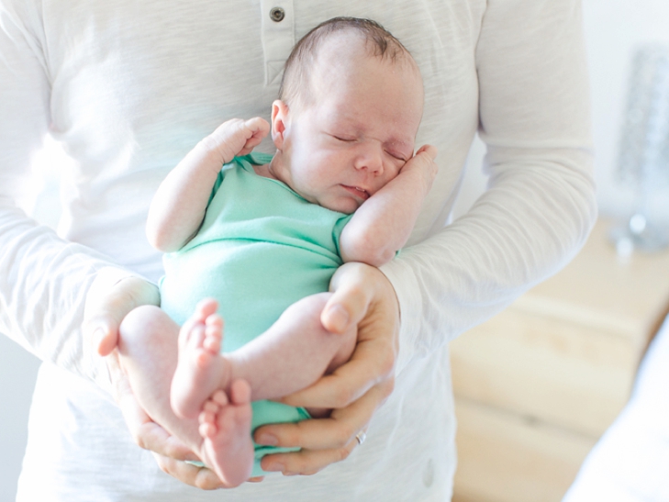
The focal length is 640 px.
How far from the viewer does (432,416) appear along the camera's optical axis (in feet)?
2.86

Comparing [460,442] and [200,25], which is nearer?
[200,25]

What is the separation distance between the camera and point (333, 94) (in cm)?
71

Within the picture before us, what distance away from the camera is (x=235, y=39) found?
0.69 meters

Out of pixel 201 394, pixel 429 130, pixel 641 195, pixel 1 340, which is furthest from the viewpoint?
pixel 641 195

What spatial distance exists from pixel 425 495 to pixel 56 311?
53cm

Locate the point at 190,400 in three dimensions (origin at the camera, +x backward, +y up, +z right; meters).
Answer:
(-0.51, -0.12, -0.12)

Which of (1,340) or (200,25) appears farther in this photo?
(1,340)

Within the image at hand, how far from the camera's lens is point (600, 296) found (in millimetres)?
1640

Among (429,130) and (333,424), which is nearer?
(333,424)

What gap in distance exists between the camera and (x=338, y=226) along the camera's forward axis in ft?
2.32

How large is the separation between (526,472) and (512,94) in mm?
1378

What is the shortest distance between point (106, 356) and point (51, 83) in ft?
1.03

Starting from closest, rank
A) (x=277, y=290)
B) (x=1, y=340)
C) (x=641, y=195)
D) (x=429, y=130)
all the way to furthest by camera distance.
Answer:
(x=277, y=290)
(x=429, y=130)
(x=1, y=340)
(x=641, y=195)

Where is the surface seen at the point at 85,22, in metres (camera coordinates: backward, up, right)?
(-0.66, 0.24, -0.26)

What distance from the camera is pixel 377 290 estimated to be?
0.62m

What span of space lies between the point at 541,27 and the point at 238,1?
343mm

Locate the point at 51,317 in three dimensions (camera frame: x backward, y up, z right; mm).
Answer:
(-673, -71, -302)

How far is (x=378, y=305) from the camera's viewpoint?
63 cm

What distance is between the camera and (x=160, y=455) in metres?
0.62

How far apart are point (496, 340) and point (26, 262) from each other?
4.51 feet

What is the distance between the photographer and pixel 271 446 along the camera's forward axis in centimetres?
59

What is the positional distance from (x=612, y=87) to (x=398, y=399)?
5.26 feet
